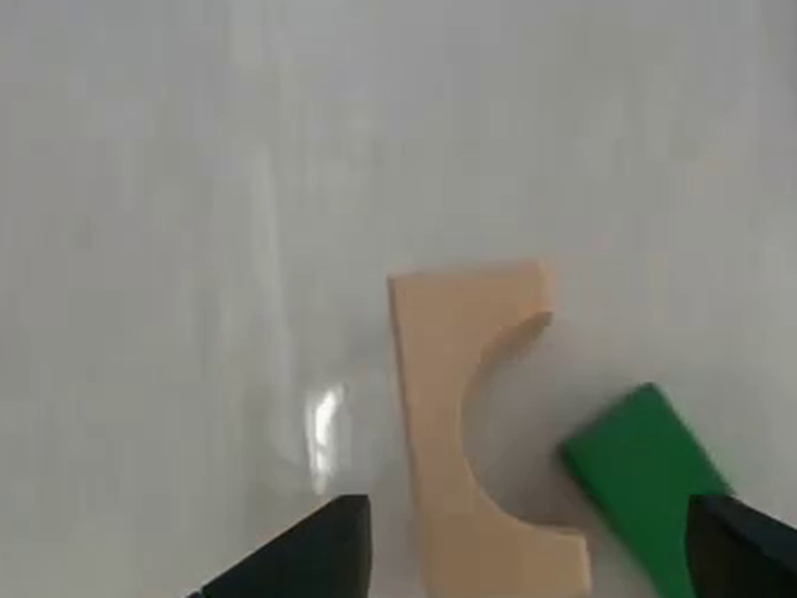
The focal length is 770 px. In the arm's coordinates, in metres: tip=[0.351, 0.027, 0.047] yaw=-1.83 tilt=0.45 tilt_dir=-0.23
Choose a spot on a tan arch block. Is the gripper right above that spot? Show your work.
Tan arch block: pixel (444, 437)
Where the gripper would land: (535, 523)
Error right in the picture ≈ -0.017 m
Error up in the picture ≈ 0.016 m
Picture right, in the arm's axes = (cos(yaw), sin(yaw)) = (cos(-1.83), sin(-1.83)) = (-0.256, -0.967)
Picture up, in the arm's axes = (-sin(yaw), cos(yaw)) = (0.967, -0.256)
Move = error right × picture right + error up × picture up = -0.017 × (-0.256, -0.967) + 0.016 × (0.967, -0.256) = (0.020, 0.012) m
Goal = tip + move = (0.351, 0.027) + (0.020, 0.012) = (0.371, 0.039) m
Distance to move = √(0.020² + 0.012²) = 0.023 m
Lined up (within 0.02 m)? 0.023 ≥ 0.02, so no
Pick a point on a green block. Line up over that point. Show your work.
Green block: pixel (652, 486)
Where the gripper would land: (535, 523)
Error right in the picture ≈ 0.025 m
Error up in the picture ≈ 0.007 m
Picture right, in the arm's axes = (cos(yaw), sin(yaw)) = (cos(-1.83), sin(-1.83)) = (-0.256, -0.967)
Picture up, in the arm's axes = (-sin(yaw), cos(yaw)) = (0.967, -0.256)
Move = error right × picture right + error up × picture up = 0.025 × (-0.256, -0.967) + 0.007 × (0.967, -0.256) = (0.000, -0.026) m
Goal = tip + move = (0.351, 0.027) + (0.000, -0.026) = (0.351, 0.001) m
Distance to move = √(0.000² + (-0.026)²) = 0.026 m
Lined up before moving (within 0.02 m)? 0.026 ≥ 0.02, so no
